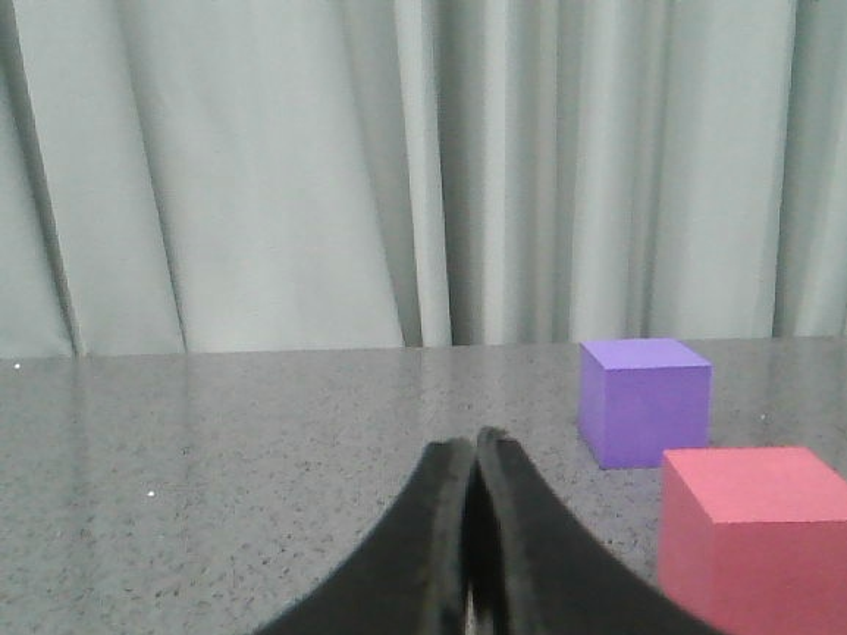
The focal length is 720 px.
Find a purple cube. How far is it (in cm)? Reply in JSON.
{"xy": [643, 385], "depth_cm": 40.3}
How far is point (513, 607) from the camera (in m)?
0.07
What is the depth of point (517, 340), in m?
0.68
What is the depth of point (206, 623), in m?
0.28
